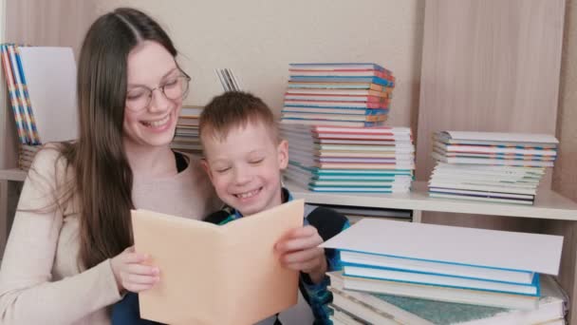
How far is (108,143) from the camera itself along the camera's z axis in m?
1.35

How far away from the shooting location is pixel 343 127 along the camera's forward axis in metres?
1.71

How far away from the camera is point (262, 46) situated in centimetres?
216

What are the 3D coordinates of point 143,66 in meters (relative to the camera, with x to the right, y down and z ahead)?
(-0.31, -0.21, 1.33)

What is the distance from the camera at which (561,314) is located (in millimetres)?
882

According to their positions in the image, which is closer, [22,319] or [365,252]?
[365,252]

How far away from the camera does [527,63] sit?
1912mm

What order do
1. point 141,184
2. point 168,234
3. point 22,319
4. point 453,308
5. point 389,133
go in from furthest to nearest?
1. point 389,133
2. point 141,184
3. point 22,319
4. point 168,234
5. point 453,308

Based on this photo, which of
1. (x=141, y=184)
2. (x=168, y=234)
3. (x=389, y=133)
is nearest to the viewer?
(x=168, y=234)

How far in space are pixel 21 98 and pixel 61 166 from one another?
1.60 ft

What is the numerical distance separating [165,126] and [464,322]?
2.60ft

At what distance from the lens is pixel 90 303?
47.6 inches

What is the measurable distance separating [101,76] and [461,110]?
3.77 feet

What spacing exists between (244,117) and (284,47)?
0.83m

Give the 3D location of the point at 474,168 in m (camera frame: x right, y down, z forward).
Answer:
(0.50, 0.02, 1.68)

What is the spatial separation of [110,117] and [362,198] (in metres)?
0.70

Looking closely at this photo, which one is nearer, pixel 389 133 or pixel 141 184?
pixel 141 184

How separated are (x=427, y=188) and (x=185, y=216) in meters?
0.76

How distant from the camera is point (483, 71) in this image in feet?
6.39

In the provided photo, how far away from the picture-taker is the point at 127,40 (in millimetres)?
1342

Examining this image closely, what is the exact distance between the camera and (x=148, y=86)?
133 centimetres

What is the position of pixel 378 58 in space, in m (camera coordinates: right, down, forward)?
(0.30, -0.35, 2.07)
